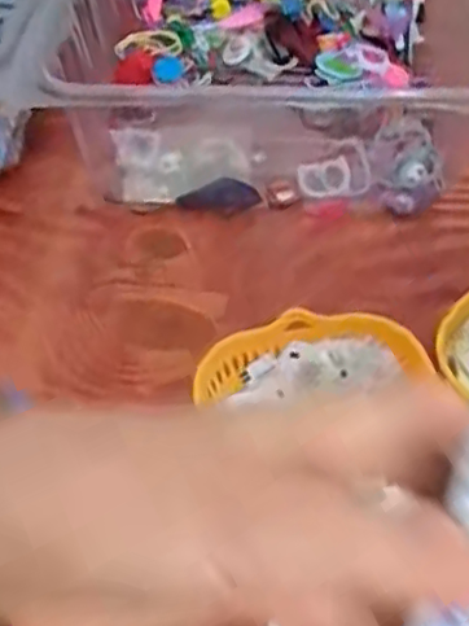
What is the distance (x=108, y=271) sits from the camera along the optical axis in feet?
1.831

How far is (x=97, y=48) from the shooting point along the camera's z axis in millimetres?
634

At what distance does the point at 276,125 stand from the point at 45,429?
518mm

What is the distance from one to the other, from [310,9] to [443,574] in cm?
63.6

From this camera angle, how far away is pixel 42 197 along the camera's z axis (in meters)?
0.625

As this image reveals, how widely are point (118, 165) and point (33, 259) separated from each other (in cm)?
10.6

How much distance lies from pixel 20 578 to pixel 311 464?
65mm

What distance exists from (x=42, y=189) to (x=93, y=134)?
64mm

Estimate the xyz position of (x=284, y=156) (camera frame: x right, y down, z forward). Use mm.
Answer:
(44, -138, 650)

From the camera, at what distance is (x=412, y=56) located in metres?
0.691

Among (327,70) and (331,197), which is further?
(327,70)

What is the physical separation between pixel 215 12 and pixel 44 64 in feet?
0.814

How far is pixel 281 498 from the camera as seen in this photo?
15.5 centimetres

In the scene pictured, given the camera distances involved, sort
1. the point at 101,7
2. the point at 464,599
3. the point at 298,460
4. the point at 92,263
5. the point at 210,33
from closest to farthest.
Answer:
the point at 298,460, the point at 464,599, the point at 92,263, the point at 101,7, the point at 210,33

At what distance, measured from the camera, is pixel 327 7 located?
2.265 ft

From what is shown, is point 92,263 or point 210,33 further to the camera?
point 210,33

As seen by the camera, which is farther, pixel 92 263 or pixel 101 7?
pixel 101 7

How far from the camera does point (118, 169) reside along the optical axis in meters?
0.618

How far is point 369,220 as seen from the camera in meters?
0.585

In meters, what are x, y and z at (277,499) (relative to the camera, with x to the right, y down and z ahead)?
(0.009, 0.038, 0.154)

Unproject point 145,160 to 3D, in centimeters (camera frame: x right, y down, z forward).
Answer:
(-7.3, -12.6, 61.6)

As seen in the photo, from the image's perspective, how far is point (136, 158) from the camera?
620 millimetres

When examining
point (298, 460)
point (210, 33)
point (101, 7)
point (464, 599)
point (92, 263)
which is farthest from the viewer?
point (210, 33)
